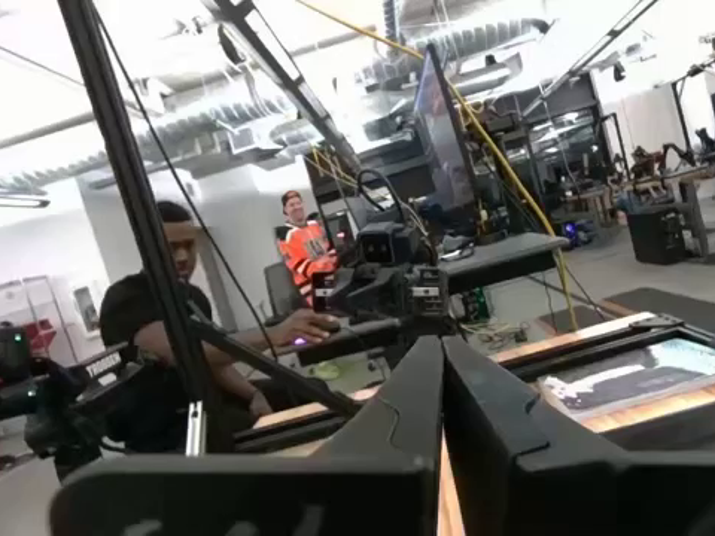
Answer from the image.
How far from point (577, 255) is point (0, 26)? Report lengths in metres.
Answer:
5.64 metres
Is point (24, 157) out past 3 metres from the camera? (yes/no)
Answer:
yes
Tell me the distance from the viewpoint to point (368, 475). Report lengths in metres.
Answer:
0.03 metres
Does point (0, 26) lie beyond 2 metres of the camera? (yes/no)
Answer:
yes
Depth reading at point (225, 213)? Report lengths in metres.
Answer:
5.36 metres
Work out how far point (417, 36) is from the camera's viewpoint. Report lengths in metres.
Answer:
4.37 metres
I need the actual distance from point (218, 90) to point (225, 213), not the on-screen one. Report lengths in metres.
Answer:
1.29 metres
